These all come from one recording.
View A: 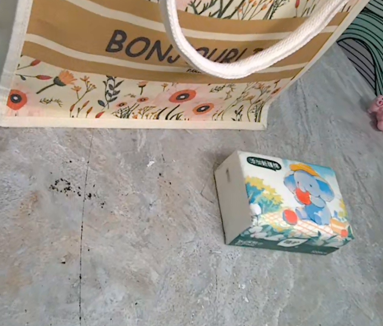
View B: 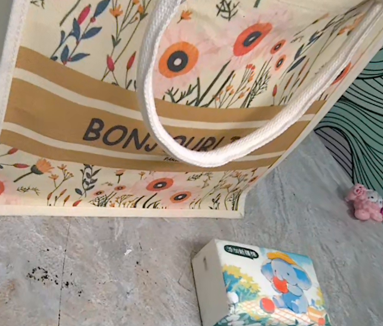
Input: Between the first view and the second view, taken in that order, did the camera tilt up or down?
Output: up
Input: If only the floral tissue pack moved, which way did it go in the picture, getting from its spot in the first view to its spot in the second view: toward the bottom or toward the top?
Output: toward the bottom
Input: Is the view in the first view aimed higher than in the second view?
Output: no
